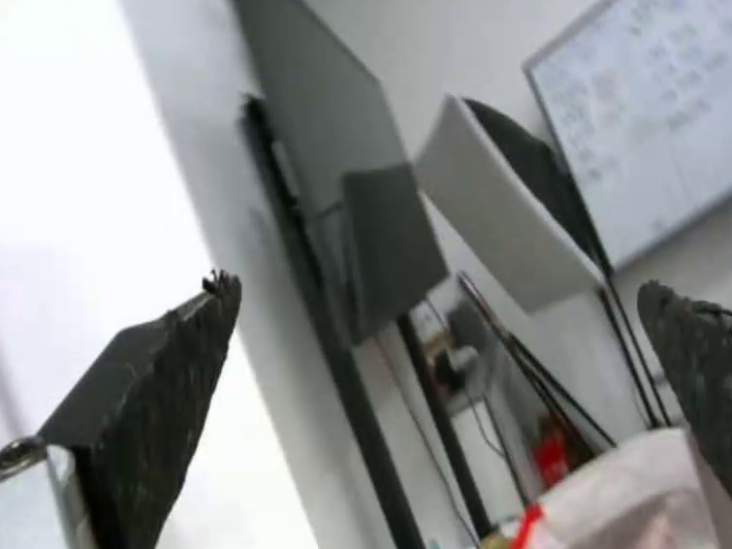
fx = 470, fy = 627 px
The point at <399, 384> is at a depth of 1.37 m.
The point at <506, 341> has a depth from the camera of 2.72 m.
The point at <476, 92> has a depth from the camera of 2.86 m.
The z-distance from the camera to the point at <697, 195> is 2.32 m.
Along the camera's viewing axis, the point at <355, 487> is 0.98 m out.
